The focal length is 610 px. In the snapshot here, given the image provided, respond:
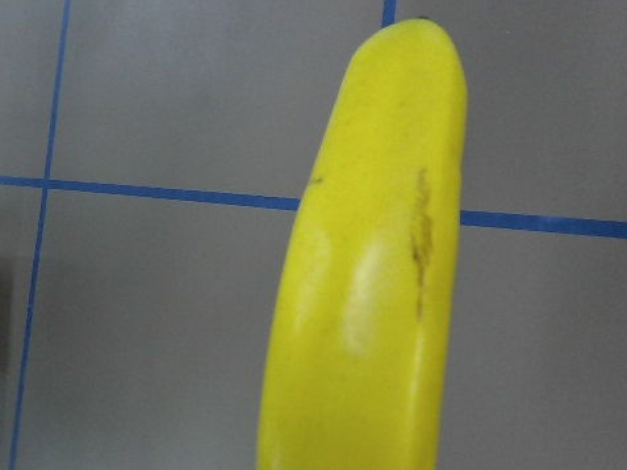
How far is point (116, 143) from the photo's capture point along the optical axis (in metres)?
0.634

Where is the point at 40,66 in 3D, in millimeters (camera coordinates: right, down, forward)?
(-332, -205, 722)

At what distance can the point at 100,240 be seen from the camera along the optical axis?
0.635 m

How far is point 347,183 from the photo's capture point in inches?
5.37

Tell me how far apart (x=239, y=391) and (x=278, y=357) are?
40.9 cm

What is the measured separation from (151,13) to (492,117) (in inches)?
14.91

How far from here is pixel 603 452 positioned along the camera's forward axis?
369 mm

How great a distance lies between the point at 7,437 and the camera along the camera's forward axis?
0.702 meters

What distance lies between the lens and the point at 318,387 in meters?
0.120

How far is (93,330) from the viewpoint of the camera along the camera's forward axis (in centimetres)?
63.1

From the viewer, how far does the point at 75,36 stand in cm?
68.6

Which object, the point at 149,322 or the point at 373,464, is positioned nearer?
the point at 373,464

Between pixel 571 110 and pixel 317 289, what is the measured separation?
1.069ft

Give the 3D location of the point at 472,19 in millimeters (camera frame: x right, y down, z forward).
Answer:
(112, -152, 433)

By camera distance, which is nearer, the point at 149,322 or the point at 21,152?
the point at 149,322

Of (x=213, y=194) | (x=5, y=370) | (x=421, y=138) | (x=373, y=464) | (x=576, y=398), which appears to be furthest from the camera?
(x=5, y=370)

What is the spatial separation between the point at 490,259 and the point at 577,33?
154 millimetres

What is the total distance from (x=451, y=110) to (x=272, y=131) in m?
0.384

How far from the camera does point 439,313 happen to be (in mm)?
126

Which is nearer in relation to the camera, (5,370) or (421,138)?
(421,138)

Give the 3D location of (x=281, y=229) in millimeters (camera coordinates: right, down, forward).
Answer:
(-27, -5, 509)

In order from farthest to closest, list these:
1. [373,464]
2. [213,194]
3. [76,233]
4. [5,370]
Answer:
[5,370] > [76,233] > [213,194] > [373,464]

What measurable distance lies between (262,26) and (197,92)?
8.9 centimetres
